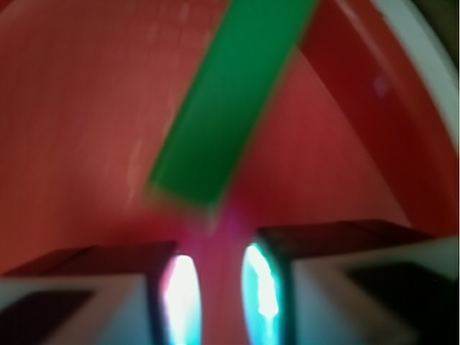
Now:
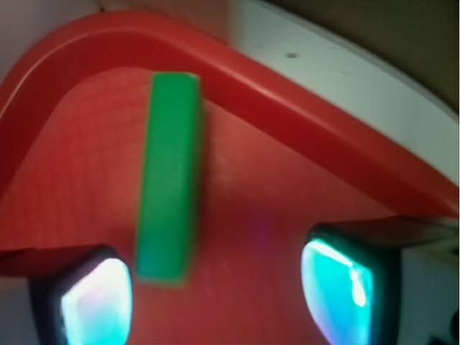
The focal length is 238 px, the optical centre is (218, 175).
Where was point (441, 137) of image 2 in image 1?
out of view
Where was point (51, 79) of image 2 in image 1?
out of view
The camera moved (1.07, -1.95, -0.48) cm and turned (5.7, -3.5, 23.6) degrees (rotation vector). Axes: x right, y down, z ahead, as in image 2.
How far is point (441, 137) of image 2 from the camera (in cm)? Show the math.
In image 1: out of view, so can't triangulate
Depth by eye: about 9.8 cm
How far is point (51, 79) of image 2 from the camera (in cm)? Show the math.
In image 1: out of view, so can't triangulate
Depth by eye: about 9.6 cm
